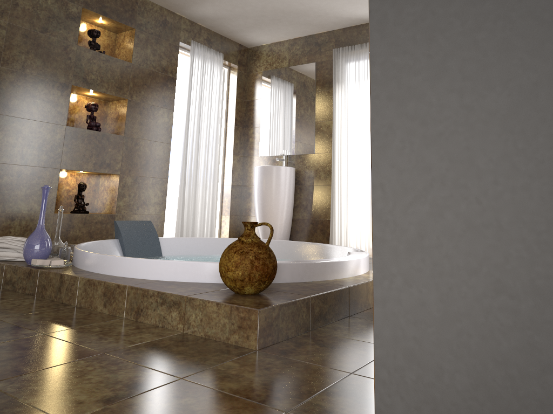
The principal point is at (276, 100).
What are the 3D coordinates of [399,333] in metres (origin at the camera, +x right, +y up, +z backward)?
(0.18, -0.34, -0.68)

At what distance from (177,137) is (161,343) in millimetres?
4585

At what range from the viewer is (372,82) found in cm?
79

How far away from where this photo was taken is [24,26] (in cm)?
370

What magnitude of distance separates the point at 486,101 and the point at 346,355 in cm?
115

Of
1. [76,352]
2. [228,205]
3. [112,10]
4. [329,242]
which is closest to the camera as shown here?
[76,352]

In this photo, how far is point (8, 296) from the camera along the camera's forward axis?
2231 millimetres

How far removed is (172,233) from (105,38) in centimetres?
255

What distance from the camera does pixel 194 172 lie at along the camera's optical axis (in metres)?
4.99

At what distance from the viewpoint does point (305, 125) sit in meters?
5.36

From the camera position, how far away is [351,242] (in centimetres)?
471

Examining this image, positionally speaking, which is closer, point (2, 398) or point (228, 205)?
point (2, 398)

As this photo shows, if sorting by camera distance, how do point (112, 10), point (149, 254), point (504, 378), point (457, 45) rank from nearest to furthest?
1. point (504, 378)
2. point (457, 45)
3. point (149, 254)
4. point (112, 10)

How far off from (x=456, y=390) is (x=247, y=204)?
5099 mm

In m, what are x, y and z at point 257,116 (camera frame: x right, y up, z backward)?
(-0.24, -0.21, -5.80)

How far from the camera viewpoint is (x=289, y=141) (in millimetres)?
5441

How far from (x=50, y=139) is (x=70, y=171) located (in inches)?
15.5

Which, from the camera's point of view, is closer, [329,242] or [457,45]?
[457,45]

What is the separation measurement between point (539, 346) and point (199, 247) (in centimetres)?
330

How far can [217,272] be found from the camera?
2.05 meters

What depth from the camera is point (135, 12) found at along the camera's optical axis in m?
4.63

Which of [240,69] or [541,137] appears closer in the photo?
[541,137]

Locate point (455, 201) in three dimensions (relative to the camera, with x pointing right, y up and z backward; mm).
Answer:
(258, -146, -672)
